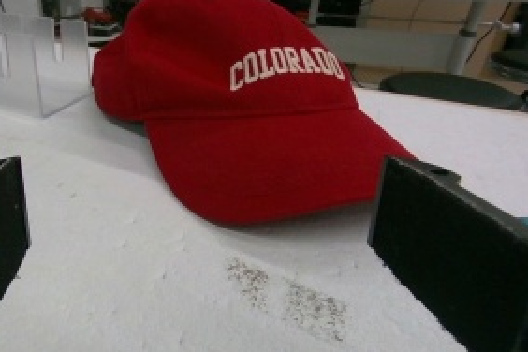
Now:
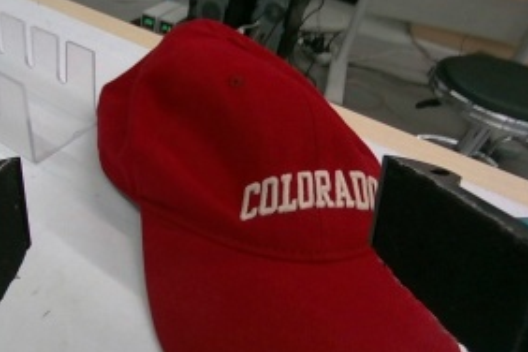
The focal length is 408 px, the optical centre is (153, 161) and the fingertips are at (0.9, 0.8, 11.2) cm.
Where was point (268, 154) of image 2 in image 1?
[243, 38]
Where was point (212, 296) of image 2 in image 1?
[218, 150]
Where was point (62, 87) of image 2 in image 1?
[59, 69]
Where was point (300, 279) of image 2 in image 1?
[290, 126]
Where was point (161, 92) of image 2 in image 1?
[150, 20]
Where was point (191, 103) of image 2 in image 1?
[176, 20]
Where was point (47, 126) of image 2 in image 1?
[50, 95]
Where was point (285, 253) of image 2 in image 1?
[273, 110]
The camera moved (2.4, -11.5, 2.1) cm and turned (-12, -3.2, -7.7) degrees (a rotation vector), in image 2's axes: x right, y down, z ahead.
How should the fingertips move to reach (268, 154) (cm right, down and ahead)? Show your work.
In image 1: (243, 38)
Lens distortion: small
Corrected for the turn = (243, 38) rotated by (12, 3.2, 7.7) degrees = (300, -49)
Parallax in y = -49 - 154 = -203 px
Pixels from centre = -49 - 161 = -210 px
Depth = (focal length × move down - pixels from centre × move ahead) / parallax = (408 × (-11.5) - (-210) × 2.1) / (-203) = (-4692 - (-441)) / (-203) = -4251 / (-203) = 20.9 cm
Right of the camera = (x - centre x) × depth / focal length = (268 - 153) × 20.9 / 408 = 5.9 cm
Down from the camera = (y - centre y) × depth / focal length = (154 - 161) × 20.9 / 408 = -0.4 cm
From the fingertips = (right, down, depth) - fingertips = (5.9, -0.4, 20.9) - (0.9, 0.8, 11.2) = (5.0, -1.2, 9.7) cm
Between the fingers? no
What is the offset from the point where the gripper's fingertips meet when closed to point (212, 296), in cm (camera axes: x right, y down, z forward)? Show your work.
In image 1: (218, 150)
Lens distortion: small
Corrected for the turn = (218, 150) rotated by (12, 3.2, 7.7) degrees = (250, 73)
Parallax in y = 73 - 296 = -223 px
Pixels from centre = 73 - 161 = -88 px
Depth = (focal length × move down - pixels from centre × move ahead) / parallax = (408 × (-11.5) - (-88) × 2.1) / (-223) = (-4692 - (-184.8)) / (-223) = -4507.2 / (-223) = 20.2 cm
Right of the camera = (x - centre x) × depth / focal length = (212 - 153) × 20.2 / 408 = 2.9 cm
Down from the camera = (y - centre y) × depth / focal length = (296 - 161) × 20.2 / 408 = 6.7 cm
From the fingertips = (right, down, depth) - fingertips = (2.9, 6.7, 20.2) - (0.9, 0.8, 11.2) = (2.0, 5.9, 9.0) cm
Between the fingers? no
